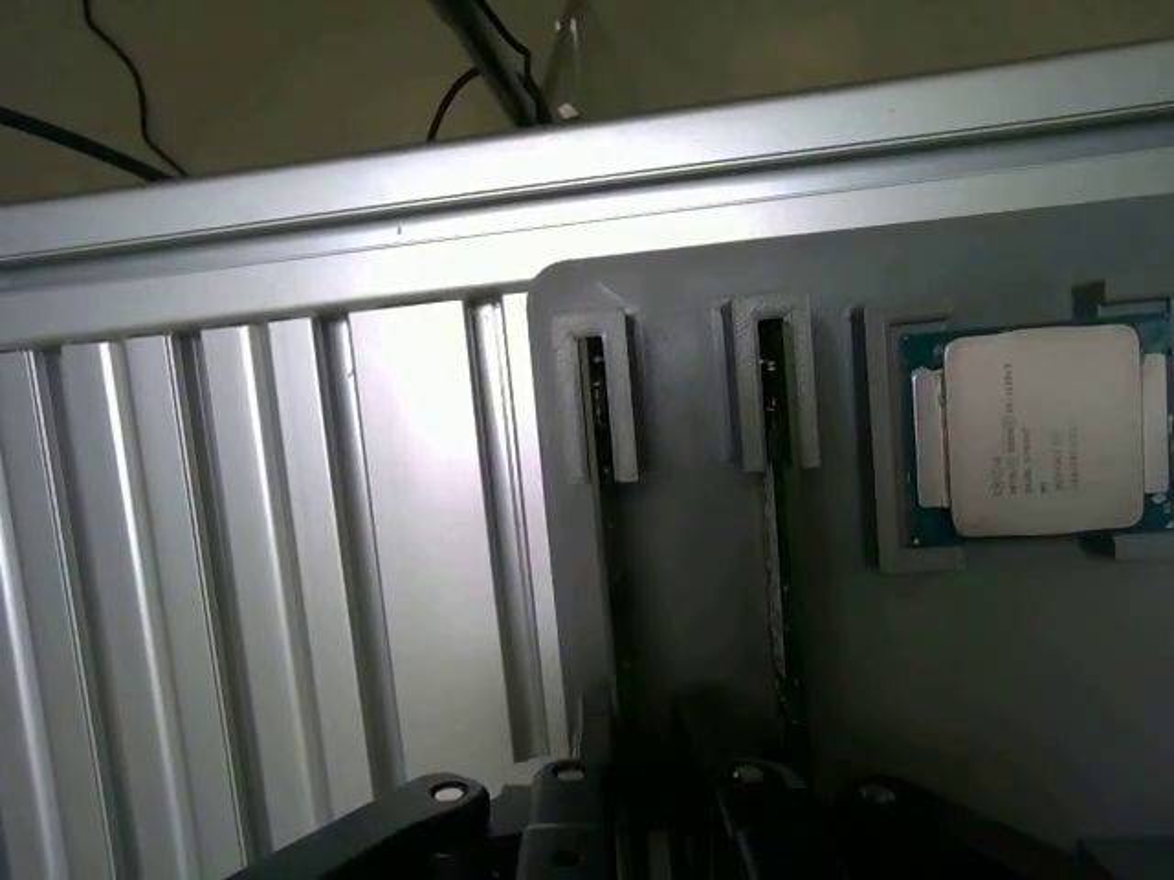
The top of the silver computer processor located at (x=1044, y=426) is 2.4 centimeters above the tabletop.
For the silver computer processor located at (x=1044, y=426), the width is 3.7 centimeters.
